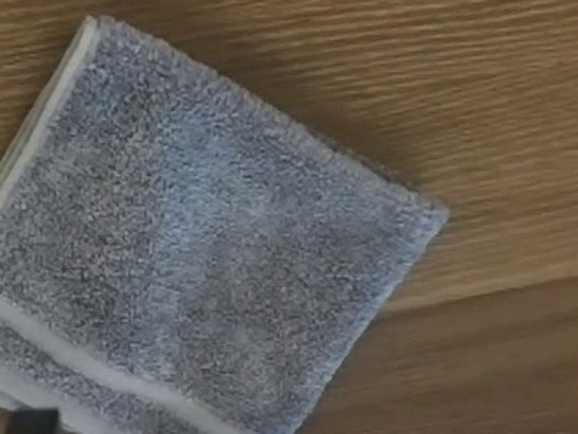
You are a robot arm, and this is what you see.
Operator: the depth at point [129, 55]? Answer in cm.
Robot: It's about 38.9 cm away.
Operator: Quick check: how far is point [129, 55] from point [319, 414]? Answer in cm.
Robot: roughly 19.4 cm
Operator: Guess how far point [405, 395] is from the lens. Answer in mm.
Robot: Estimated at 488 mm.
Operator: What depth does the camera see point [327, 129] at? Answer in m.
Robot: 0.440 m from the camera.
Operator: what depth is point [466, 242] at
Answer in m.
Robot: It's about 0.465 m away.
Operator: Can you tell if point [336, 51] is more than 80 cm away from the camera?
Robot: no
